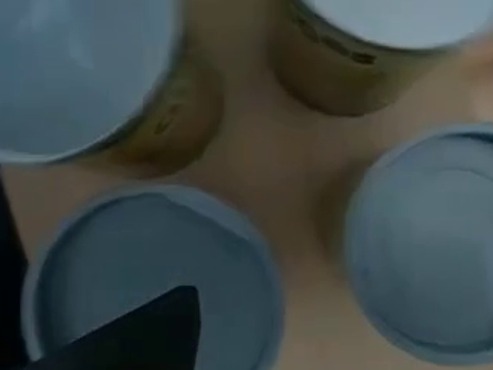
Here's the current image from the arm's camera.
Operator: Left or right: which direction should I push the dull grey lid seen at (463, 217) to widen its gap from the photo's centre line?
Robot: right
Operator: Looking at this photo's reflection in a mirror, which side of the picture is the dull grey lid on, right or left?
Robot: left
